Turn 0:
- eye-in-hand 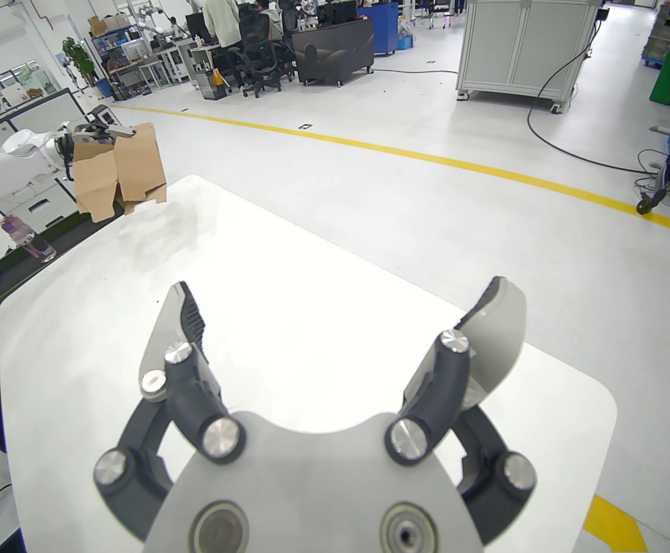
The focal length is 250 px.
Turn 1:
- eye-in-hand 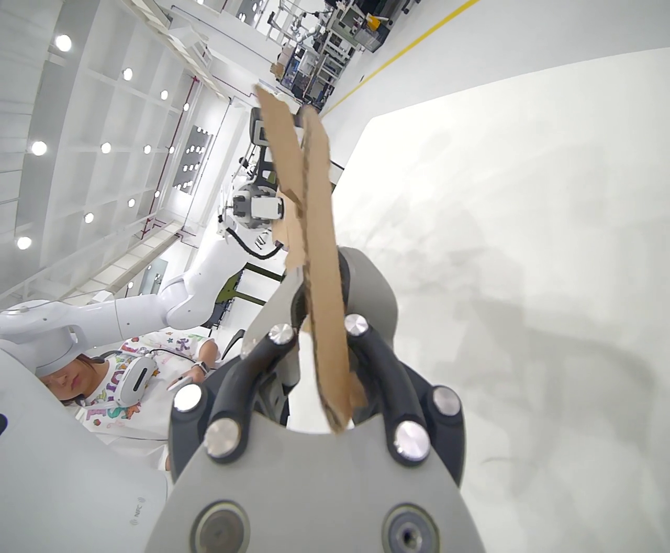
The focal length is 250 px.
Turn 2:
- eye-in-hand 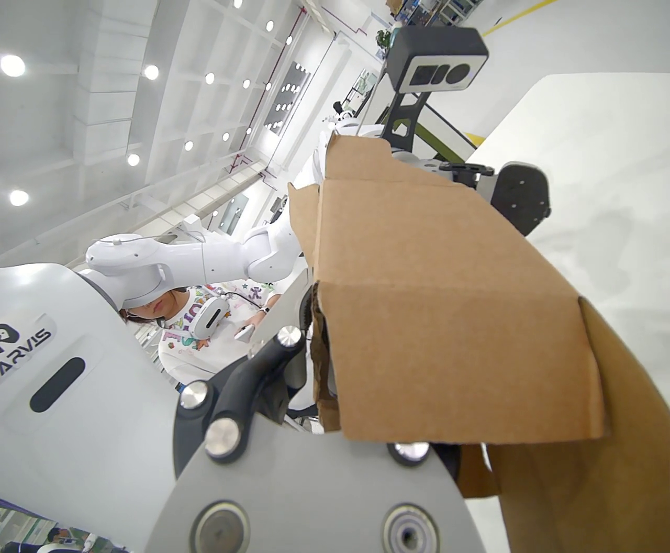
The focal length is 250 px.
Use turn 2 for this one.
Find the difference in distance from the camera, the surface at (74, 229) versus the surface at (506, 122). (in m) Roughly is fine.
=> Roughly 3.42 m
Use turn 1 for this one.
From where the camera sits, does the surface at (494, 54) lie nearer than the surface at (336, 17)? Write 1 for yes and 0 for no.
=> 1
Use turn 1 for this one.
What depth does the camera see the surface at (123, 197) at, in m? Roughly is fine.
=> Roughly 5.16 m
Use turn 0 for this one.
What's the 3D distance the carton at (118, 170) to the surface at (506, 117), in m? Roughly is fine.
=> Roughly 2.82 m
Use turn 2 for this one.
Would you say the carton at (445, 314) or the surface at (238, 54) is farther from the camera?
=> The surface at (238, 54)
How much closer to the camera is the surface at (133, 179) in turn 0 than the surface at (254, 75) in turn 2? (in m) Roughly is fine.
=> 4.89 m
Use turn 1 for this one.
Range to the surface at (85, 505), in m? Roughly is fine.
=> Roughly 0.28 m
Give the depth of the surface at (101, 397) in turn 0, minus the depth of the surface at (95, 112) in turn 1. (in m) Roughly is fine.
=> -3.46 m
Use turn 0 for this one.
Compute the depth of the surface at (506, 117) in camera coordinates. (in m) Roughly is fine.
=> Roughly 2.13 m
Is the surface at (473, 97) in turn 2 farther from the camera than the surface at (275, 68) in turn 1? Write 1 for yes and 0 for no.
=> 0
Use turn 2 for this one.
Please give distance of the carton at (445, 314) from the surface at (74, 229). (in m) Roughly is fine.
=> Roughly 5.73 m
